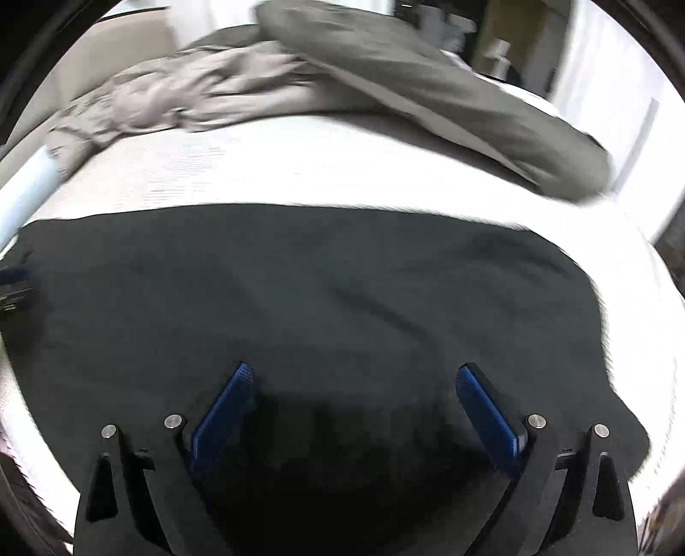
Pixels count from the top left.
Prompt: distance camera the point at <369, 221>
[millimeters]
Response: ~196mm

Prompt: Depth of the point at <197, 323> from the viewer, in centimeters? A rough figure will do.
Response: ~13cm

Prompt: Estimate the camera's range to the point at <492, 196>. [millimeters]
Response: ~297mm

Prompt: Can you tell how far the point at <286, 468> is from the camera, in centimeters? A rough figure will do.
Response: ~9cm

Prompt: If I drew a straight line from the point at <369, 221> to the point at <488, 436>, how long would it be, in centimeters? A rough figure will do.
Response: ~17cm

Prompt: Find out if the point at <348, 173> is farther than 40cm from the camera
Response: No

